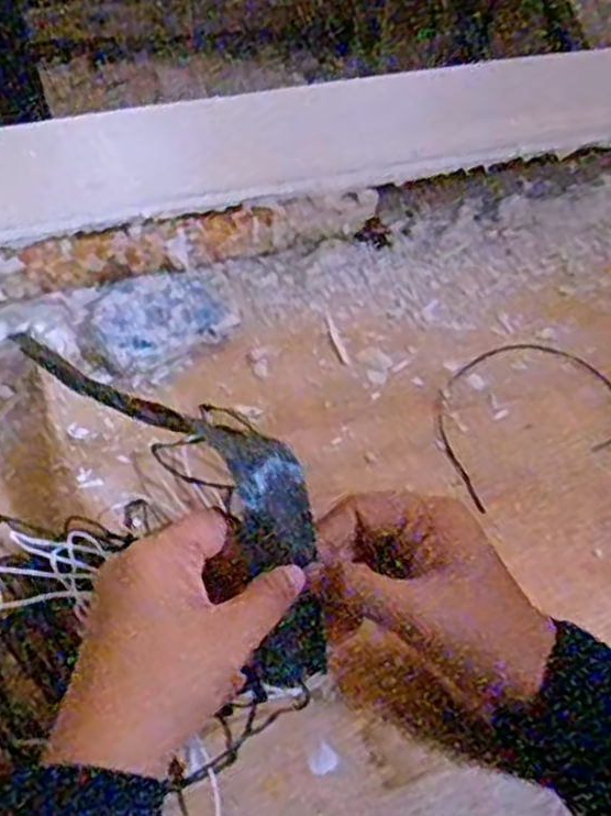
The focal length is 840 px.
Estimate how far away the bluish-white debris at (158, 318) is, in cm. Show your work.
Endpoints: (84, 356), (216, 292)
Real size ≈ 9.7 cm
Apparent size = sqrt((216 - 84)^2 + (356 - 292)^2) = 147 px
Distance from the camera = focal length * real size / apparent size = 840 * 9.7 / 147 = 55.4 cm
